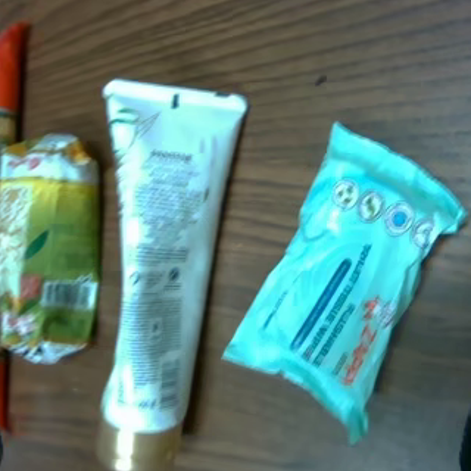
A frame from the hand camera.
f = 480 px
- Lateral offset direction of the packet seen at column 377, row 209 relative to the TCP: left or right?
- right
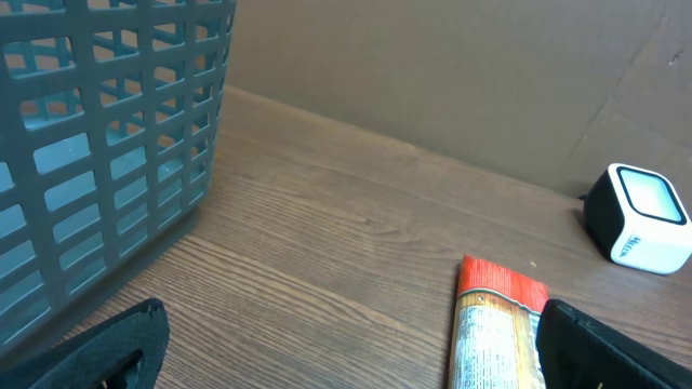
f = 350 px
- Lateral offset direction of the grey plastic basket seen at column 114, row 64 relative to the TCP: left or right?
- left
